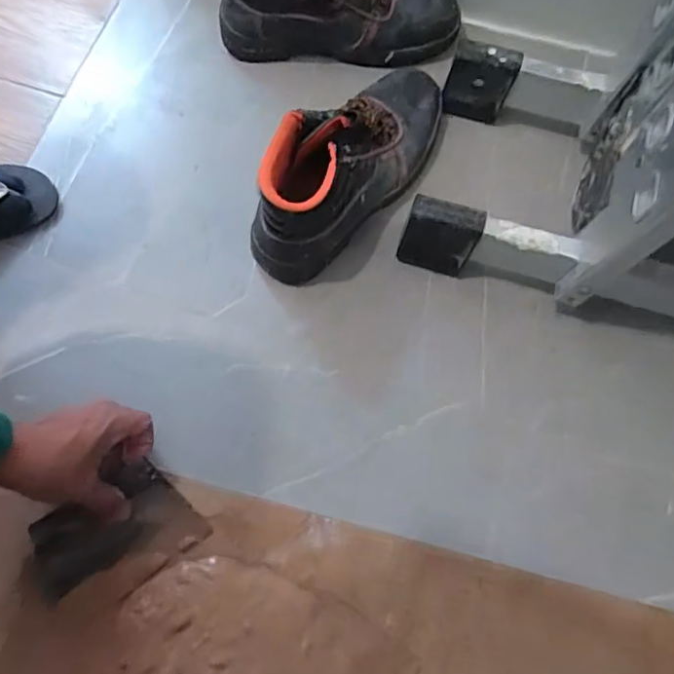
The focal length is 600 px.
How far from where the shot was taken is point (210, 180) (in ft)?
2.182

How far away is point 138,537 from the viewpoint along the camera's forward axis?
554 mm

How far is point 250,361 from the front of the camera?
24.44 inches

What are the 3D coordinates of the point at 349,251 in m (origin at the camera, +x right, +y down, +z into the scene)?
(0.011, -0.097, 0.664)

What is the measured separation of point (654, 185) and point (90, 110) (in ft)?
1.939

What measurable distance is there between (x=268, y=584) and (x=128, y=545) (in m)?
0.129

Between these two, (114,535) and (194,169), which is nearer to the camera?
(114,535)

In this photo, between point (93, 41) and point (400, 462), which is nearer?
point (400, 462)

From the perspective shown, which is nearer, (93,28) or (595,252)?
(595,252)

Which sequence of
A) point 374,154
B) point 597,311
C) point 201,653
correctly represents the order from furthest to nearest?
point 597,311
point 374,154
point 201,653

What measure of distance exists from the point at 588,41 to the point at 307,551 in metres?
0.681

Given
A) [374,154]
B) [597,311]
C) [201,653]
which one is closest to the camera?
[201,653]

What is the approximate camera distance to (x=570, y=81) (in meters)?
0.650

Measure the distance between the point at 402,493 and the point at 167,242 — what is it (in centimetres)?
35.4

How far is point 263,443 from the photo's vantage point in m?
0.614

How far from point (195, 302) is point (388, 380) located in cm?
21.5

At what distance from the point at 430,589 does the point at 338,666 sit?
10.0 centimetres

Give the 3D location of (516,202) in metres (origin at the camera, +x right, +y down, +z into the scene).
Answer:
(0.218, -0.170, 0.756)

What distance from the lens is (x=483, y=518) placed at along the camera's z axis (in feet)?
1.975

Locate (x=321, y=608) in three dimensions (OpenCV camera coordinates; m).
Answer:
(-0.017, 0.228, 0.557)

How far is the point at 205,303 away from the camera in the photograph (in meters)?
0.626

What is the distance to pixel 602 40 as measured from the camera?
74.5cm

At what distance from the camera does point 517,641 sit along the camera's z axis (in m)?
0.584
